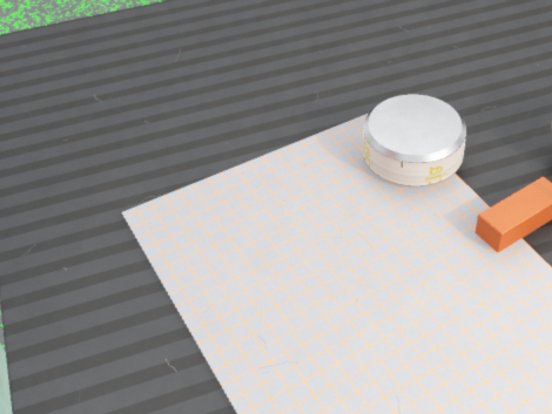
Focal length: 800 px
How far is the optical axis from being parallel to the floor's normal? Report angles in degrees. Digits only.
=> 44
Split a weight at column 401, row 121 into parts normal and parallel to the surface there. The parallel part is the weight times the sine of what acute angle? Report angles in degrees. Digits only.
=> 0
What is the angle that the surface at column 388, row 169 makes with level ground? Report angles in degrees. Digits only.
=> 90
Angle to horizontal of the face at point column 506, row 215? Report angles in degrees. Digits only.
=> 0
